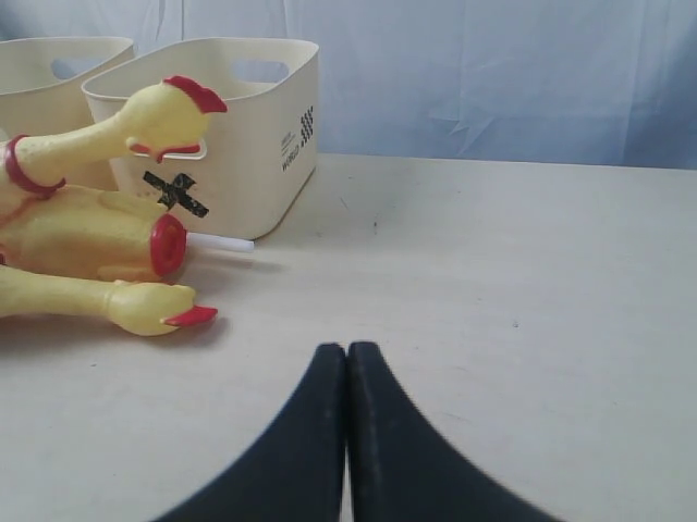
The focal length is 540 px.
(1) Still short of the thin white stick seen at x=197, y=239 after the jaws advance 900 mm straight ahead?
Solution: No.
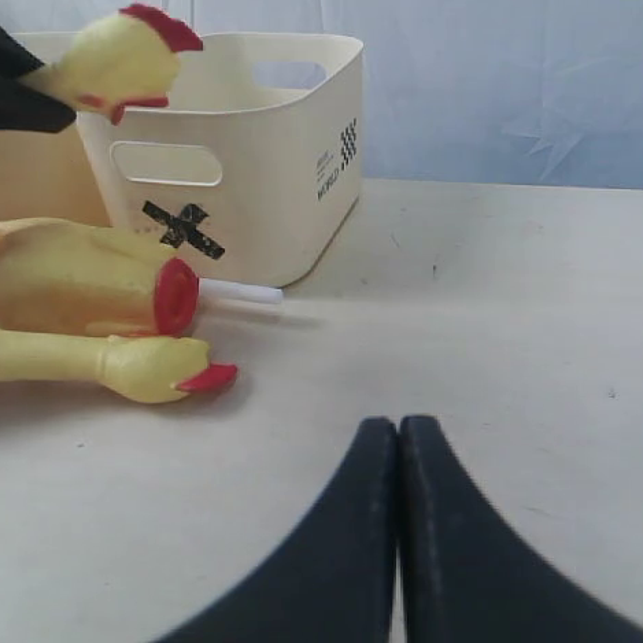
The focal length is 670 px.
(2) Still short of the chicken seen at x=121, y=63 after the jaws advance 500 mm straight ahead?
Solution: No.
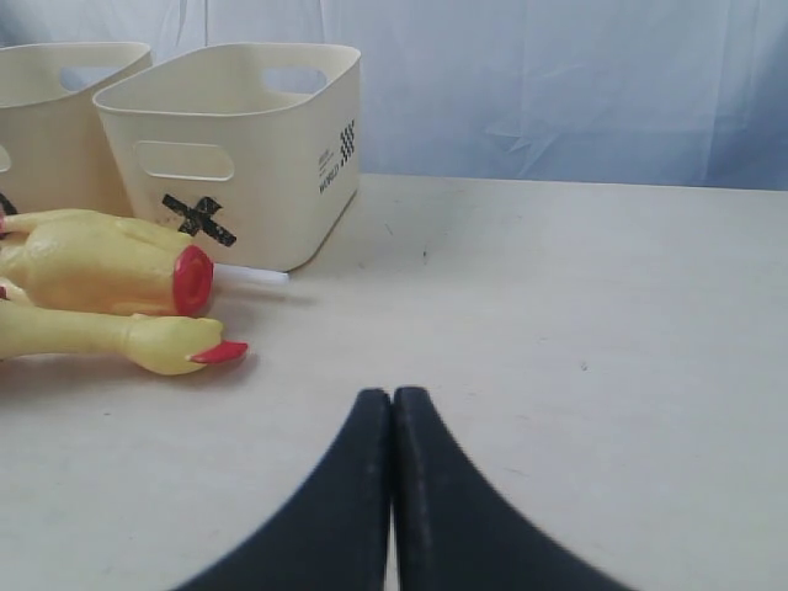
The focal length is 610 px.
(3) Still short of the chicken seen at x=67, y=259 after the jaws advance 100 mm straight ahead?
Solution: Yes.
